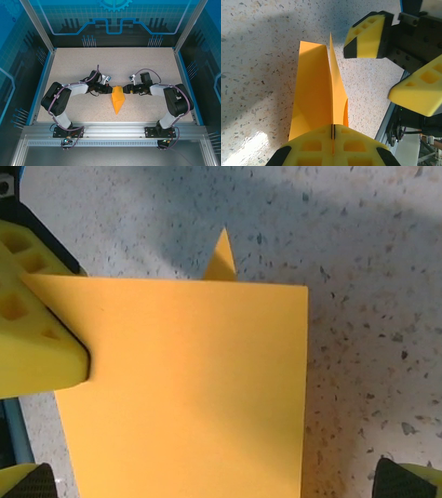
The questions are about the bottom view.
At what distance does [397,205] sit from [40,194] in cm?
45.9

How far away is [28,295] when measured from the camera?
5.37 inches

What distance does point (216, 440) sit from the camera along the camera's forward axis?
0.403 ft

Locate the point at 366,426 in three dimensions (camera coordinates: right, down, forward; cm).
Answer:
(4.5, 2.9, 13.2)

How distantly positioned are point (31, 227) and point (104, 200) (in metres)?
0.18

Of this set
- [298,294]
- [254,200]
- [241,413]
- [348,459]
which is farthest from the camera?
[254,200]

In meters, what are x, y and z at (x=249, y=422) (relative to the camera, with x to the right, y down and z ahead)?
(0.008, 0.024, 0.115)

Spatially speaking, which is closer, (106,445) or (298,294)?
(298,294)

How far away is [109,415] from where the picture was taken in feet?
0.47

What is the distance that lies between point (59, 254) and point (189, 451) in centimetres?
8.7

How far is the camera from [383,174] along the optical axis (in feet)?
0.46

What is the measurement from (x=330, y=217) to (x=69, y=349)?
10.3 centimetres

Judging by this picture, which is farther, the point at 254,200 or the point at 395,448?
the point at 254,200

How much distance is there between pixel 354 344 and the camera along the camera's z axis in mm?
140

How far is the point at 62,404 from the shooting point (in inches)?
6.17

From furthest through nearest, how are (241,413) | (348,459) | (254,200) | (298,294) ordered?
(254,200) > (348,459) > (241,413) > (298,294)

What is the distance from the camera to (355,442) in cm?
13.4

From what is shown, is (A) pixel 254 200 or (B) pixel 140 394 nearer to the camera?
(B) pixel 140 394

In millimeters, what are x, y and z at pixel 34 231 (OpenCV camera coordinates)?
(-70, -37, 155)

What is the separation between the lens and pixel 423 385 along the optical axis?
121 mm

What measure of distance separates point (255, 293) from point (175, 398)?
4.4 centimetres

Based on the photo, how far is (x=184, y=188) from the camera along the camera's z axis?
237 millimetres

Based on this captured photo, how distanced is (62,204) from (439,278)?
1.250 feet
